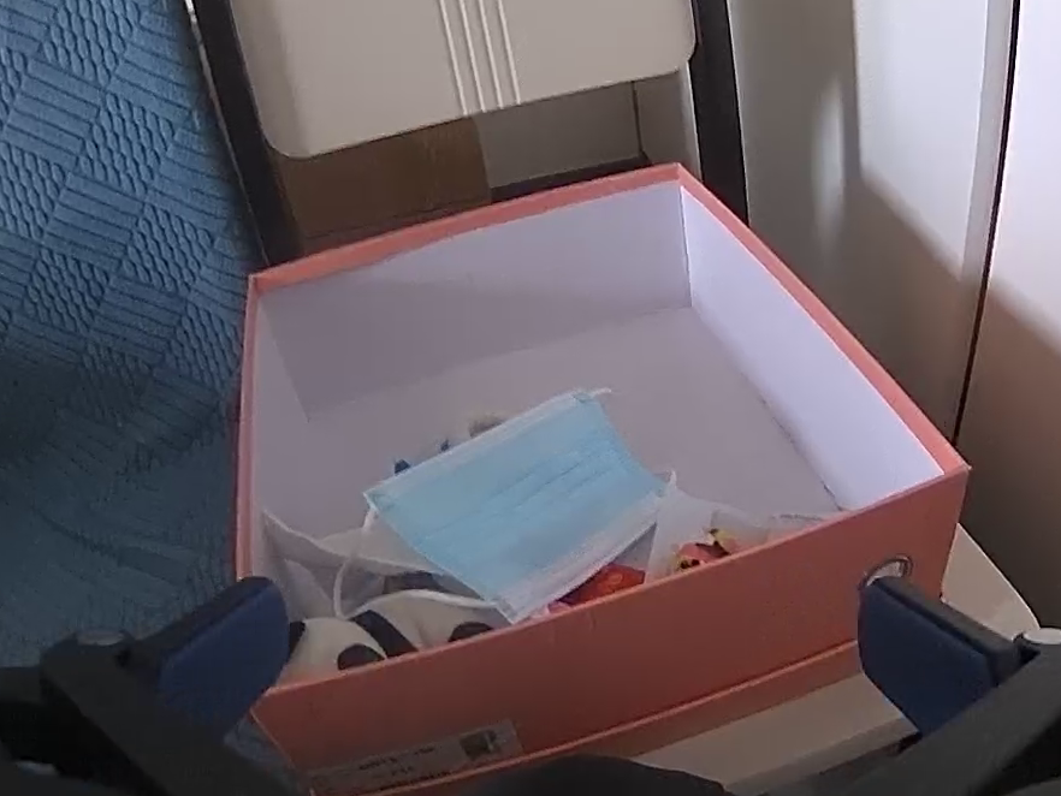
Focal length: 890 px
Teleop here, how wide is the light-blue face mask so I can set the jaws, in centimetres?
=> 9.2 cm.
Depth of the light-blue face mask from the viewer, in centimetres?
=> 44.7 cm.
